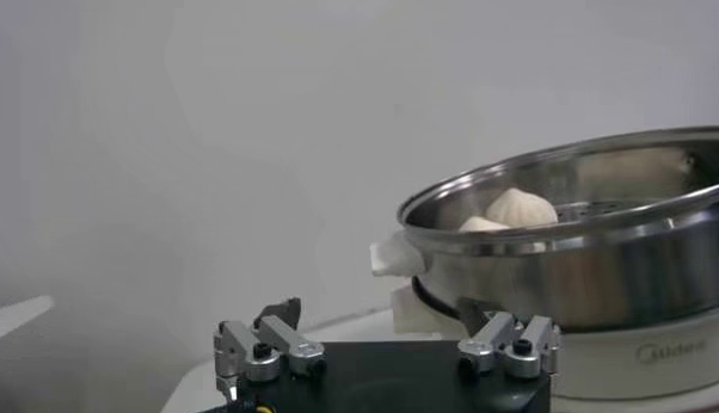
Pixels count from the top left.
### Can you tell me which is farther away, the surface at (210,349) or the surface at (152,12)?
the surface at (210,349)

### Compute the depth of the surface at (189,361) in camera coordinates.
68.1 centimetres

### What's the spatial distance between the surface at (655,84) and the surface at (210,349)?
89.1 centimetres

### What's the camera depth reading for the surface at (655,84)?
66.4 centimetres

